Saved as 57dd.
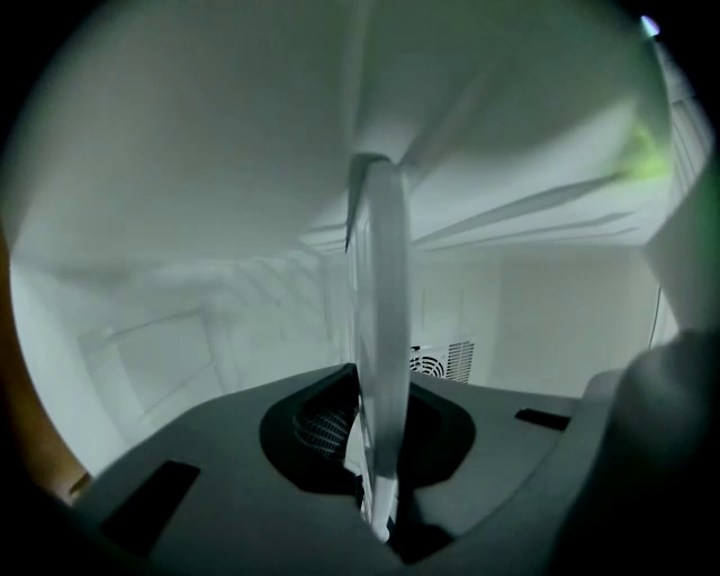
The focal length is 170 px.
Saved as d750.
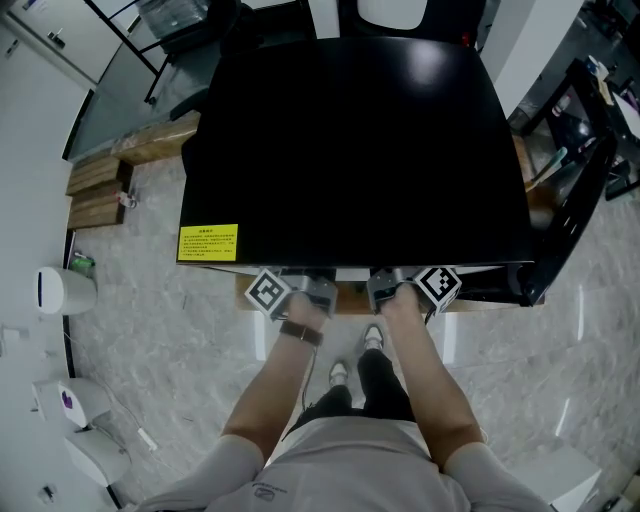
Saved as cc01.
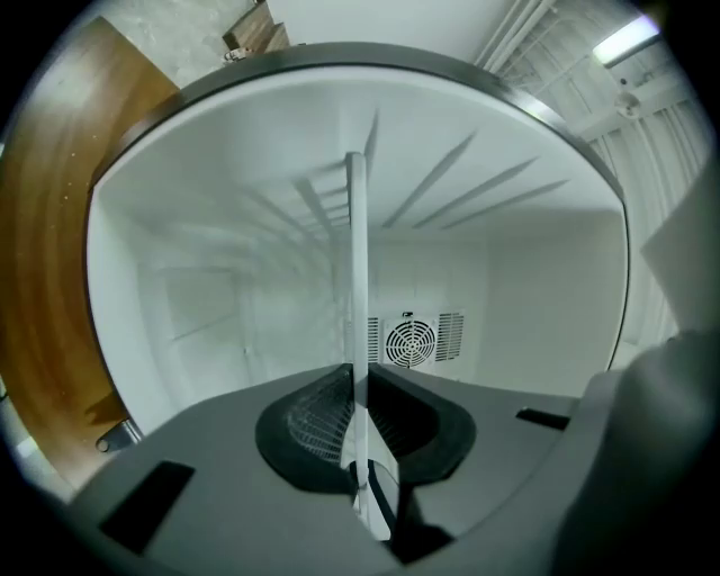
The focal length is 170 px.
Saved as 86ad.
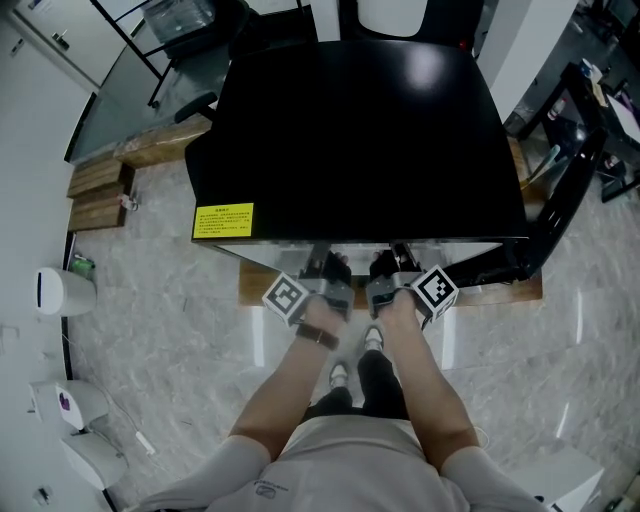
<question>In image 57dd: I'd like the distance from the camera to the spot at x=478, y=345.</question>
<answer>0.224 metres</answer>
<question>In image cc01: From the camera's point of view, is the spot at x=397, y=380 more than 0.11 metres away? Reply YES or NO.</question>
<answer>NO</answer>
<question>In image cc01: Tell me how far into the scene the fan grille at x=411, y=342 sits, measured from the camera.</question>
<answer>0.260 metres</answer>
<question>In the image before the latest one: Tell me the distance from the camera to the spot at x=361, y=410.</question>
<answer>0.091 metres</answer>
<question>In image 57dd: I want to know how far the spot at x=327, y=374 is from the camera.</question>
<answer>0.084 metres</answer>
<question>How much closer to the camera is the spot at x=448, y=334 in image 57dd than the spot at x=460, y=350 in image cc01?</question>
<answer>0.048 metres</answer>
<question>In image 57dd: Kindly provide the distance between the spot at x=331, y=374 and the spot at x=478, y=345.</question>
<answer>0.246 metres</answer>
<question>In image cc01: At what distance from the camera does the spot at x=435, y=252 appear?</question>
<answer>0.255 metres</answer>
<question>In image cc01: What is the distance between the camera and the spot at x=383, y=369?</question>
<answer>0.088 metres</answer>
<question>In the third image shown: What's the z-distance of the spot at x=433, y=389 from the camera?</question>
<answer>0.067 metres</answer>
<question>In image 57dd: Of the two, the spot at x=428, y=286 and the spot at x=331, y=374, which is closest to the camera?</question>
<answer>The spot at x=331, y=374</answer>
